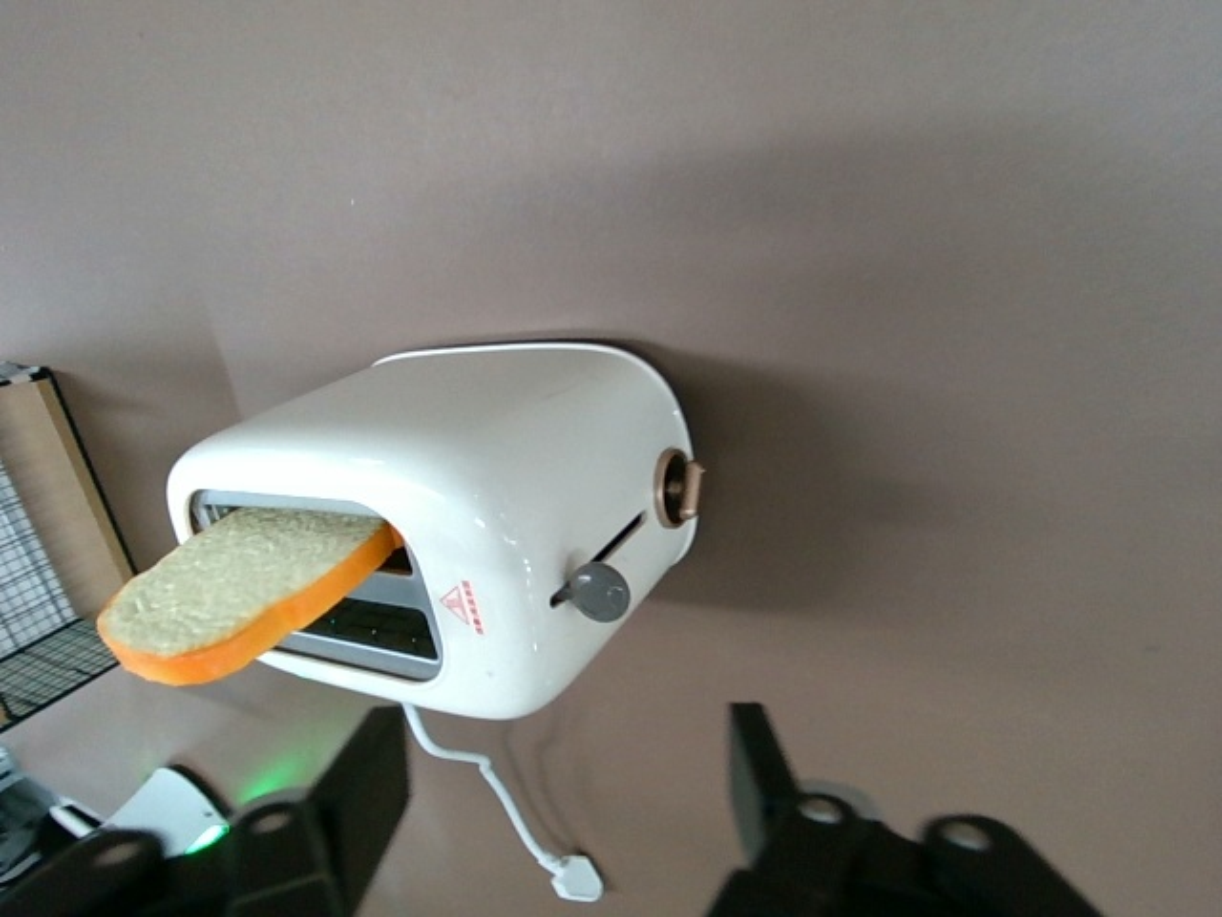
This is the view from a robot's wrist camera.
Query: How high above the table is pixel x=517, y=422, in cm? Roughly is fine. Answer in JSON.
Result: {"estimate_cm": 11}
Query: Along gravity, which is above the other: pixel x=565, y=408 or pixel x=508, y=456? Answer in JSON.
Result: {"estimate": "pixel x=508, y=456"}
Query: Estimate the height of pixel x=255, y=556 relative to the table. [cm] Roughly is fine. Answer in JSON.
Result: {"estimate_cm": 18}
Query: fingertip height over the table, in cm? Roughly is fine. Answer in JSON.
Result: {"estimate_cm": 24}
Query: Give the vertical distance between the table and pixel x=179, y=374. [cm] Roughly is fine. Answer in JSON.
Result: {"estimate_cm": 0}
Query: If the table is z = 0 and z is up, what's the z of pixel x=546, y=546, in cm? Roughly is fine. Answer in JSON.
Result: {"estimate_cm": 14}
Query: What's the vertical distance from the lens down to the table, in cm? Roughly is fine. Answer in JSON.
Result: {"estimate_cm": 34}
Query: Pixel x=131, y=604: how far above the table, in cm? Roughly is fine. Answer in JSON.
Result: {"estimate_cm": 21}
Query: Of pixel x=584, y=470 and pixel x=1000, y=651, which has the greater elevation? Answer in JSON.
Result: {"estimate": "pixel x=584, y=470"}
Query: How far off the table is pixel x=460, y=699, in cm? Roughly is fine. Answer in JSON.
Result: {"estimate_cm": 16}
